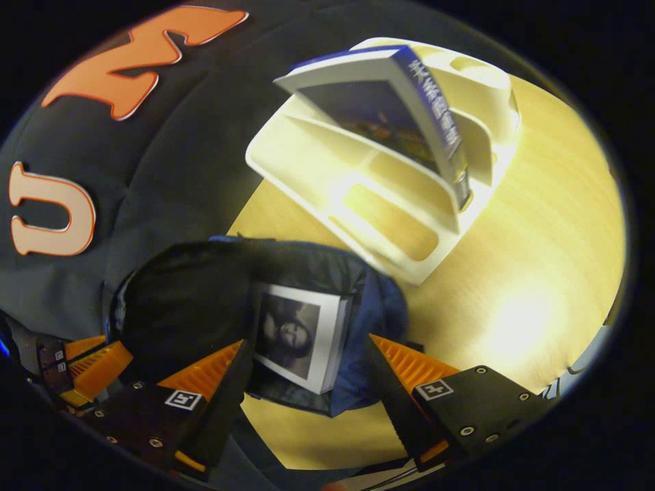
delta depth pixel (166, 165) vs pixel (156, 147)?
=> 4.5 centimeters
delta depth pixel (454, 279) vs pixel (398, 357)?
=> 13.5 centimeters
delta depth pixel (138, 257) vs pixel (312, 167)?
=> 8.1 centimeters
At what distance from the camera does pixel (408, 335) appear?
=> 25.1 centimeters
